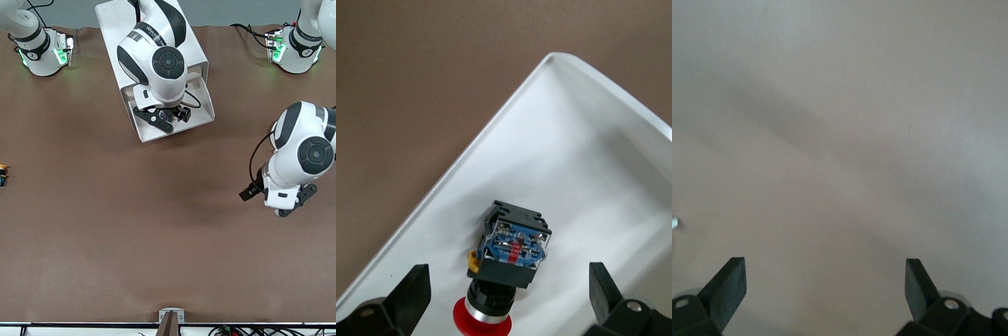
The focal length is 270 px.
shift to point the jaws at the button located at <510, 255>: Right 0.1cm / up 1.2cm.
